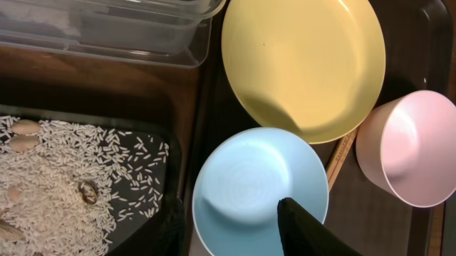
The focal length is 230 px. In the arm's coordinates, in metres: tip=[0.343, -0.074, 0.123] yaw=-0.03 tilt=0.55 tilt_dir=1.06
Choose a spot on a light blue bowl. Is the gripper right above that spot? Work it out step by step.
Light blue bowl: pixel (263, 168)
Spot straight below the gripper: (197, 175)
Gap right in the image ≈ 0.074 m
Gap up in the image ≈ -0.003 m
Image right, in the arm's axes = (cos(yaw), sin(yaw)) = (cos(-0.03), sin(-0.03)) = (1.000, -0.030)
Image up, in the arm's axes = (-sin(yaw), cos(yaw)) = (0.030, 1.000)
Move = gap right × image right + gap up × image up = 0.074 × (1.000, -0.030) + (-0.003) × (0.030, 1.000) = (0.074, -0.005) m
Target = tip + move = (0.343, -0.074) + (0.074, -0.005) = (0.417, -0.079) m
Length of the move = √(0.074² + (-0.005)²) = 0.074 m
Lined up (within 0.02 m)? 0.074 ≥ 0.02, so no
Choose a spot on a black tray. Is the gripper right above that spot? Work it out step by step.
Black tray: pixel (390, 234)
Spot straight below the gripper: (197, 175)
Gap right in the image ≈ 0.244 m
Gap up in the image ≈ -0.089 m
Image right, in the arm's axes = (cos(yaw), sin(yaw)) = (cos(-0.03), sin(-0.03)) = (1.000, -0.030)
Image up, in the arm's axes = (-sin(yaw), cos(yaw)) = (0.030, 1.000)
Move = gap right × image right + gap up × image up = 0.244 × (1.000, -0.030) + (-0.089) × (0.030, 1.000) = (0.241, -0.096) m
Target = tip + move = (0.343, -0.074) + (0.241, -0.096) = (0.584, -0.170) m
Length of the move = √(0.241² + (-0.096)²) = 0.259 m
Lined up (within 0.02 m)? 0.259 ≥ 0.02, so no
